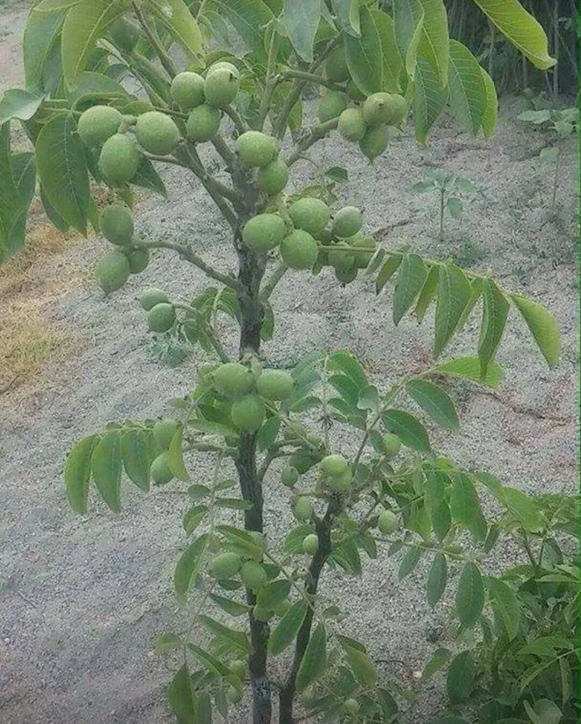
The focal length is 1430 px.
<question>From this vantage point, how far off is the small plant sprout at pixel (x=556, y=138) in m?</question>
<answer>~3.89 m.</answer>
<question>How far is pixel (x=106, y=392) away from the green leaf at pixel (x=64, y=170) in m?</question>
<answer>~1.62 m.</answer>
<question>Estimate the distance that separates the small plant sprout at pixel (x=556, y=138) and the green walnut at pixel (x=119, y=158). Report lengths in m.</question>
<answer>~2.79 m.</answer>
